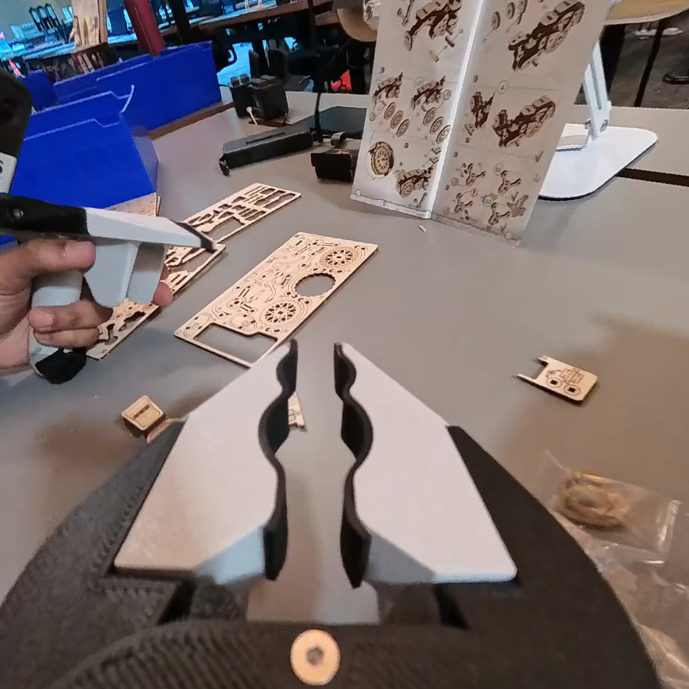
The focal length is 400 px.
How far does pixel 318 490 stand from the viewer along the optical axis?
0.19 m

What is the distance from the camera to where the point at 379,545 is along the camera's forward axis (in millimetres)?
66

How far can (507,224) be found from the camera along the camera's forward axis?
1.091 feet

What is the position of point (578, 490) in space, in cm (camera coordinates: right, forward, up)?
(9.7, 17.1, -6.3)

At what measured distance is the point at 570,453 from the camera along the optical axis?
7.53 inches

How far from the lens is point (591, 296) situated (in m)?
0.27

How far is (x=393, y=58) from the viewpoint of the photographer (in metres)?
0.36

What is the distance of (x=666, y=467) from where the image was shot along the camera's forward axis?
0.593 feet

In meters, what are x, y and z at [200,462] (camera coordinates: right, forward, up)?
(-0.030, 0.079, -0.025)

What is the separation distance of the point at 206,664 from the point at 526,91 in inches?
14.38

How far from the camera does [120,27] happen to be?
430.7 centimetres

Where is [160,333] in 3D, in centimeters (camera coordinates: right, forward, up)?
(-15.0, 31.3, 0.6)

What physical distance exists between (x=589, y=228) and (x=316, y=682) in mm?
368

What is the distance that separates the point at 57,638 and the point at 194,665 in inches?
0.85

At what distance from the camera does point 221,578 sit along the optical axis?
0.199 feet

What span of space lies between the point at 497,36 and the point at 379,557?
366mm

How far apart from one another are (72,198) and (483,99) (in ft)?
1.64
